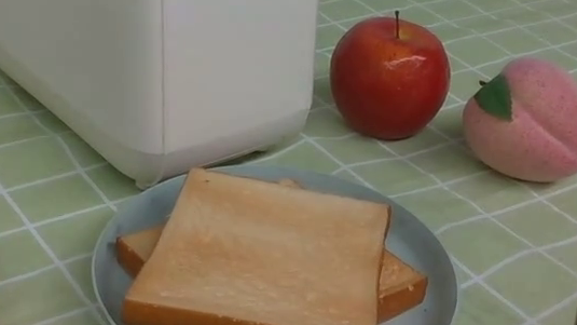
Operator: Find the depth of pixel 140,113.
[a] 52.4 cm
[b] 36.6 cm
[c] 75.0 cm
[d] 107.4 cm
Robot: [a] 52.4 cm
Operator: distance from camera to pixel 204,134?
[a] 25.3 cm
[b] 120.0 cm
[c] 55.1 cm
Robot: [c] 55.1 cm
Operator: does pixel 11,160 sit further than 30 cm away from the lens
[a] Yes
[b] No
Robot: [a] Yes
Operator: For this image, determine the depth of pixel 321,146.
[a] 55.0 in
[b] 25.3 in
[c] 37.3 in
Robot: [b] 25.3 in
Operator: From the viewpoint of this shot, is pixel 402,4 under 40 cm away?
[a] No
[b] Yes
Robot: [a] No
